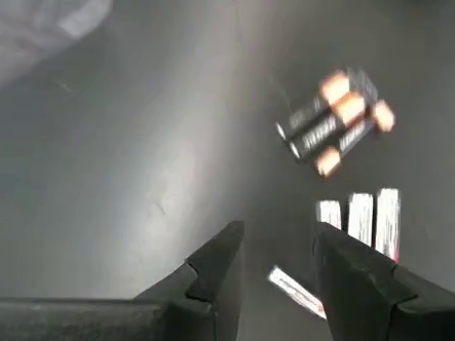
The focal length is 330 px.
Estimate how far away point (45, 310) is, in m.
0.035
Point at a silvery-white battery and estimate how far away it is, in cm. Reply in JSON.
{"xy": [362, 201], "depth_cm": 19.5}
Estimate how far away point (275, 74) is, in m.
0.207
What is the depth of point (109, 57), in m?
0.210
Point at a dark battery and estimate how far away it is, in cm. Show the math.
Position in the image: (348, 110)
Edge pixels: (295, 154), (363, 98)
Size in pixels = sqrt((363 - 295)**2 + (154 - 98)**2) = 88 px
True size ~ 5.2 cm
Distance = focal length * true size / size in pixels = 330 * 5.2 / 88 = 19.5 cm
